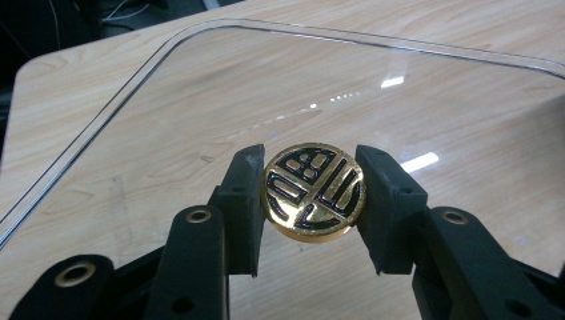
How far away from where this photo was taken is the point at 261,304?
0.491 ft

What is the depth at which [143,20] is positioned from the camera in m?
1.48

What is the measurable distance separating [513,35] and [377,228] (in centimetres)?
29.5

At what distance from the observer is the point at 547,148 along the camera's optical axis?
0.631ft

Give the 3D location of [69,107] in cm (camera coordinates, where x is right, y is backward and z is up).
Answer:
(-18.3, -24.7, 4.6)

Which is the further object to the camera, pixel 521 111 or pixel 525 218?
pixel 521 111

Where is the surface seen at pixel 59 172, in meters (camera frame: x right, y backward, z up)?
(-0.161, -0.207, -0.009)

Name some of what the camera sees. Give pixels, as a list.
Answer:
- round gold knob (313, 192)

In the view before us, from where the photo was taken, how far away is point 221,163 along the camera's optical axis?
20.2 centimetres

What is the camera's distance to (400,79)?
240 millimetres

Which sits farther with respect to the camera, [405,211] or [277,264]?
[277,264]

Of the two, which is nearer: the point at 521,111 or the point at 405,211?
the point at 405,211

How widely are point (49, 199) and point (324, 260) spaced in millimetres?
187

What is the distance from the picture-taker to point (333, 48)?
27.0cm

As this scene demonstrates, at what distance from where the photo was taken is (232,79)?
0.830ft

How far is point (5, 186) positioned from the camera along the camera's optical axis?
0.668 feet

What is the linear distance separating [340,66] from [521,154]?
0.15 metres

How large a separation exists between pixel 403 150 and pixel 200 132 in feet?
0.48
